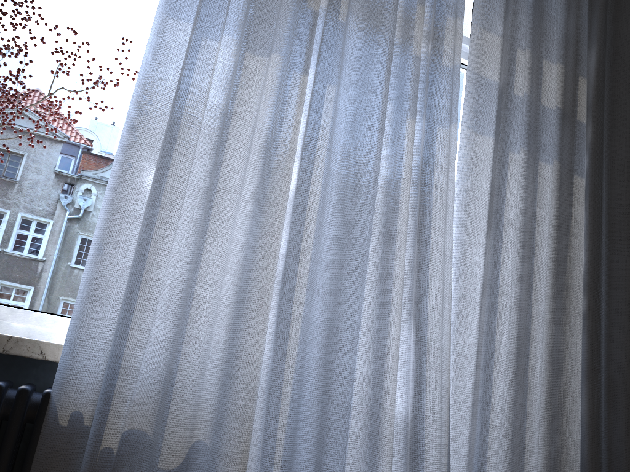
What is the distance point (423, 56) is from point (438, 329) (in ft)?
2.61

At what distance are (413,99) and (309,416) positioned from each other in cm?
85

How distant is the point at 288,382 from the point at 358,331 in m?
0.20

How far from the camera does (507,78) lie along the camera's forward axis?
1632 mm

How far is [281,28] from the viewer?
1422mm

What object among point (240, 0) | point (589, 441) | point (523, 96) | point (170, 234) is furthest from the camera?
point (523, 96)

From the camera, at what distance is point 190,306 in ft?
3.78

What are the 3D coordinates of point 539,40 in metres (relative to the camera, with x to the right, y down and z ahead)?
(0.71, -0.65, 1.73)

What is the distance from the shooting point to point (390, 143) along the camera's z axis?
1.44 meters

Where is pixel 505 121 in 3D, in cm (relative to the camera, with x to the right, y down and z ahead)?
(56, -36, 159)

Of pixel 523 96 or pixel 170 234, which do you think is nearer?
pixel 170 234

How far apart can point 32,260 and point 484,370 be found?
1219 mm

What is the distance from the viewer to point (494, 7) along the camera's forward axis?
5.65ft

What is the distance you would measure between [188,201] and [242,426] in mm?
508

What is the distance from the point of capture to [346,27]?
1.48 meters

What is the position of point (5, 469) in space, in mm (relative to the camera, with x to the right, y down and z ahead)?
(-584, 425, 1028)

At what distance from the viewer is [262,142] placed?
1.34 metres

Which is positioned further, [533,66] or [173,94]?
[533,66]

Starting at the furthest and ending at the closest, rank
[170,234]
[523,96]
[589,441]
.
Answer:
[523,96] → [589,441] → [170,234]

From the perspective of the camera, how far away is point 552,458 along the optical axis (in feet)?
4.82

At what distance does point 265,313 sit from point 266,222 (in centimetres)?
21

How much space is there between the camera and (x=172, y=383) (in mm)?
1112

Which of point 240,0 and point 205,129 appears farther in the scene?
point 240,0
